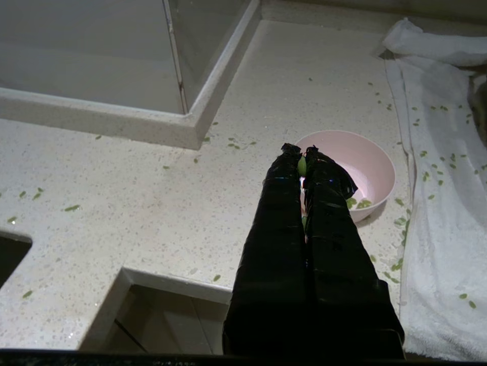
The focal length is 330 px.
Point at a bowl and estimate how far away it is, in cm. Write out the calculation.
Position in the image: (357, 154)
Opposite edges: (327, 130), (381, 202)
Apparent span = sqrt((381 - 327)**2 + (202 - 130)**2) = 90 px
Physical span ~ 10.4 cm
Depth = focal length * physical span / apparent span = 330 * 10.4 / 90 = 38.1 cm
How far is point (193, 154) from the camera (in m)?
0.422
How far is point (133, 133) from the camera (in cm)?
42.4
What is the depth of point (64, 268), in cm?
31.8
